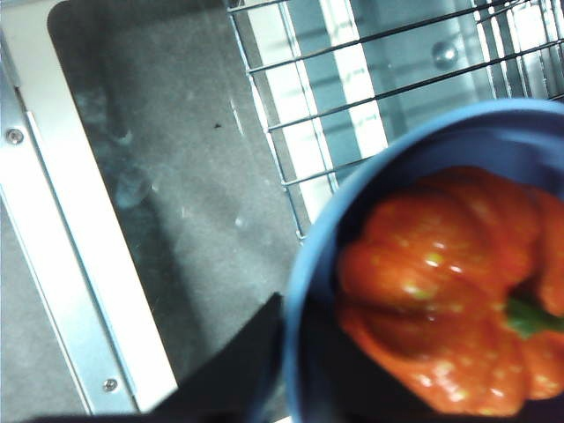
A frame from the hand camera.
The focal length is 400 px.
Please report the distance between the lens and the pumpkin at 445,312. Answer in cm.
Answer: 10.8
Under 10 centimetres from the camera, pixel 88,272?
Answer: nope
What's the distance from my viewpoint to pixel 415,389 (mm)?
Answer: 106
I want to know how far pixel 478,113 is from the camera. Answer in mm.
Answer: 103
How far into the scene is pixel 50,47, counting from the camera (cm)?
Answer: 19.2
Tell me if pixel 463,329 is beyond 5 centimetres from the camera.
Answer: yep
